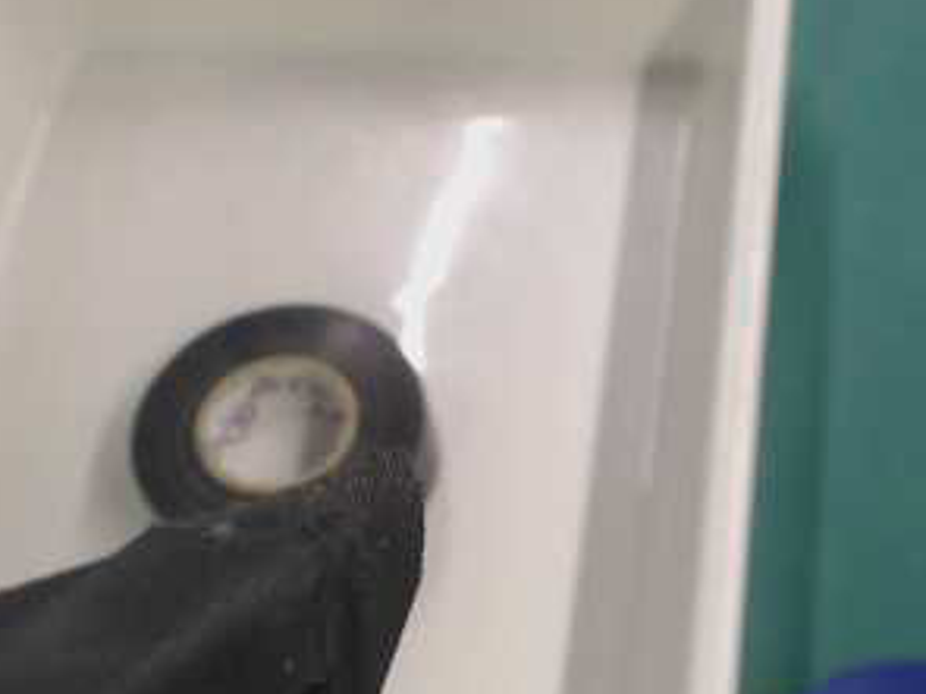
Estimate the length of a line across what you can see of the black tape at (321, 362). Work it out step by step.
Actual size ≈ 6.5 cm
Edge pixels: (133, 440), (408, 365)
Size in the image = sqrt((408 - 133)^2 + (440 - 365)^2) = 285 px
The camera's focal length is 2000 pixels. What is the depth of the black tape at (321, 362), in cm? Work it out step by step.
Distance = focal length * actual size / size in the image = 2000 * 6.5 / 285 = 45.6 cm
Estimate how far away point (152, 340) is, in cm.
50.0
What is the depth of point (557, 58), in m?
0.543
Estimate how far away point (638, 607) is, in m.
0.450
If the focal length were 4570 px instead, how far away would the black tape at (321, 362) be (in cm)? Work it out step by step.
Distance = focal length * actual size / size in the image = 4570 * 6.5 / 285 = 104.2 cm
